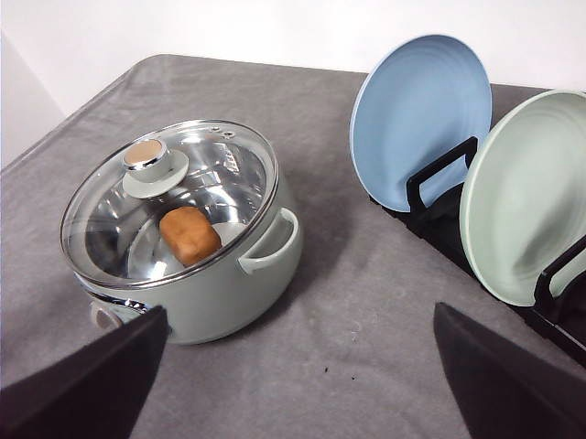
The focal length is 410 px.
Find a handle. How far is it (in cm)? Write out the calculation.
Pixel: (251, 264)
Endpoints: (247, 274), (295, 216)
Apparent size = √((295 − 247)² + (274 − 216)²) = 75 px
Actual size ≈ 7.2 cm
Distance = focal length × actual size / apparent size = 410 × 7.2 / 75 = 39.4 cm
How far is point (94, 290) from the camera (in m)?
0.40
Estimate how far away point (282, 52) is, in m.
0.85
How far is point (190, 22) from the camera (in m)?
0.91
